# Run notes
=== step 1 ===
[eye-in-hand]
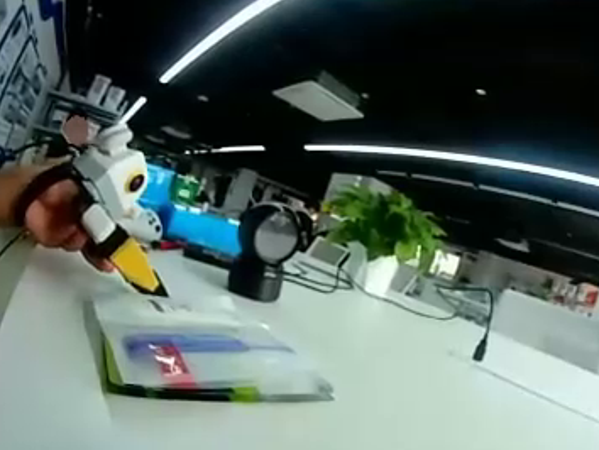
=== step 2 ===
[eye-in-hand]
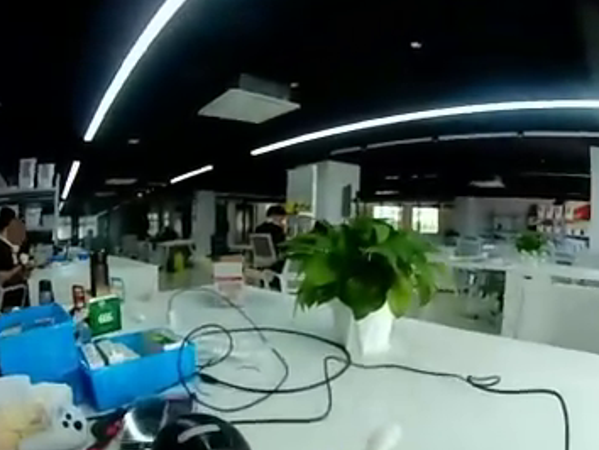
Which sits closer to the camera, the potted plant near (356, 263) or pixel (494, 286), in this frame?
potted plant near (356, 263)
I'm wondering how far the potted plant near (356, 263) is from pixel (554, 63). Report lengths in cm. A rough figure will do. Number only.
311
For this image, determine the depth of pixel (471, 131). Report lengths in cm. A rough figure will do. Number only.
429
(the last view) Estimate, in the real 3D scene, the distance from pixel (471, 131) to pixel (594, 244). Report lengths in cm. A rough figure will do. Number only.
232
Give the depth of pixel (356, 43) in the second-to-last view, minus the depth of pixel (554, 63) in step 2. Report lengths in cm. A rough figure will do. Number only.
80
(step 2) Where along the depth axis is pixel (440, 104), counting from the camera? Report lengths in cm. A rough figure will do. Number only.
375
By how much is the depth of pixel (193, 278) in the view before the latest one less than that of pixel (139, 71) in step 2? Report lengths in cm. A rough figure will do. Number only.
289
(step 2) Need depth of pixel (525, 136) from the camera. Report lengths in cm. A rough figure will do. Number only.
404
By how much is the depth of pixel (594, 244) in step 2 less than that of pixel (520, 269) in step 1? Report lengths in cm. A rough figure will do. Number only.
75
